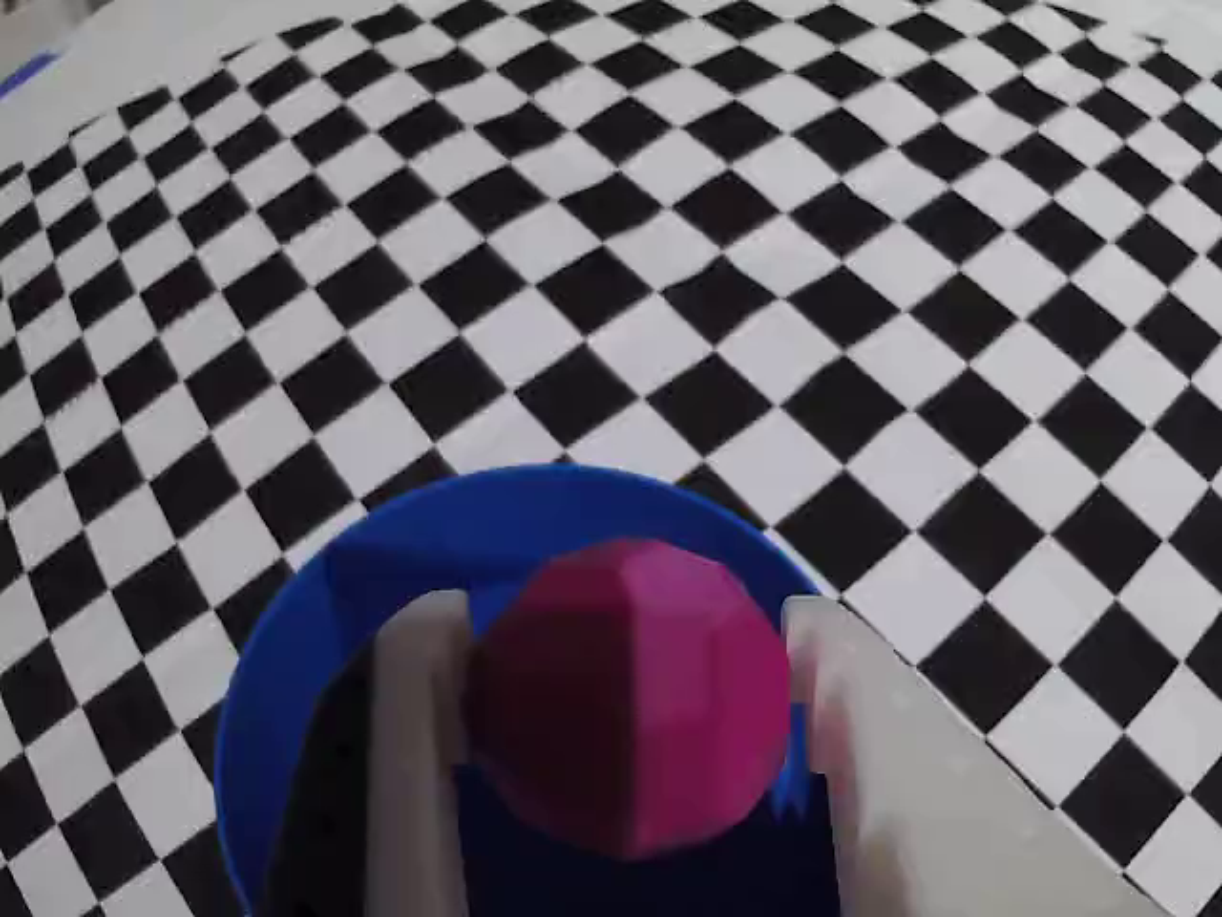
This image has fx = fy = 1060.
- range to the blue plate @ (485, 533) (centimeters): 18.2
